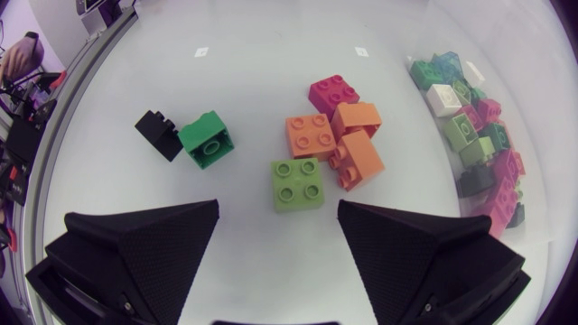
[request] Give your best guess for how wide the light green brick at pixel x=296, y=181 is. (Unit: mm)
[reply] 31 millimeters
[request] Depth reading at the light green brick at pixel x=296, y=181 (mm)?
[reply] 129 millimeters
